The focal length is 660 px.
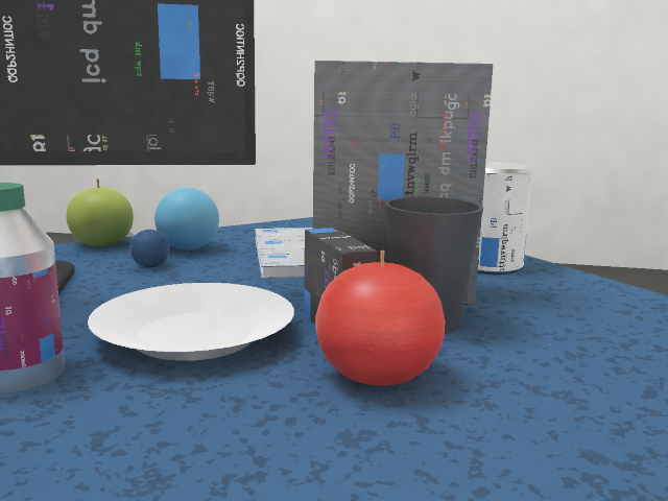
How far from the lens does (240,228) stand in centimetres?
88.2

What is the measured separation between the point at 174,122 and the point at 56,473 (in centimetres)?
33.3

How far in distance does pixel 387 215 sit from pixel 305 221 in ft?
1.39

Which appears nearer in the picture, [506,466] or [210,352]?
[506,466]

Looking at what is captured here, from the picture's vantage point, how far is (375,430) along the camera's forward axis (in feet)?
1.23

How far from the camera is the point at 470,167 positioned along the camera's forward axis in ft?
1.84

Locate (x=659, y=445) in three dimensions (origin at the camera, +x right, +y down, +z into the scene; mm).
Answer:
(180, 108, 364)

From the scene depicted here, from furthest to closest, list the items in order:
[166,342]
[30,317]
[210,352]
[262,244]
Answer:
[262,244] > [166,342] > [210,352] > [30,317]

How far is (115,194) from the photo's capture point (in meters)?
0.76

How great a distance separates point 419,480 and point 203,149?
36.5cm

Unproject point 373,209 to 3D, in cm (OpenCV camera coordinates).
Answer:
(3.4, -3.6, 57.0)

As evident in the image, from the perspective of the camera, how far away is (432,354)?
0.41m

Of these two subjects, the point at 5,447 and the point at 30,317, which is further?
the point at 30,317

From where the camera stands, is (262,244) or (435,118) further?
(262,244)

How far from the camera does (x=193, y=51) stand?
1.849 ft

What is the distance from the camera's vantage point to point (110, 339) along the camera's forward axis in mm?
445

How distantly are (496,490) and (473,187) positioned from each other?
300mm

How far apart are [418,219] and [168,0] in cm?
28.0

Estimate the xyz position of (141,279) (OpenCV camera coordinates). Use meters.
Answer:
(-0.189, 0.028, 0.648)

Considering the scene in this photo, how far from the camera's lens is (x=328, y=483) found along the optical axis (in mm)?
323

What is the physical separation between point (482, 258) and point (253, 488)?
1.391 ft

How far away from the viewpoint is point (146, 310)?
532mm

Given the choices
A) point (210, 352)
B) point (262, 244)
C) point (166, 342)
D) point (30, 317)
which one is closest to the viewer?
point (30, 317)
